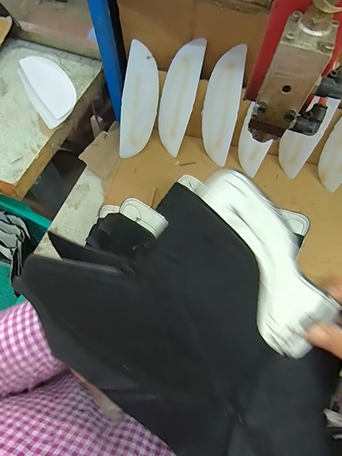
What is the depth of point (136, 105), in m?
0.554
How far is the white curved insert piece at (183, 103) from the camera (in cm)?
54.7
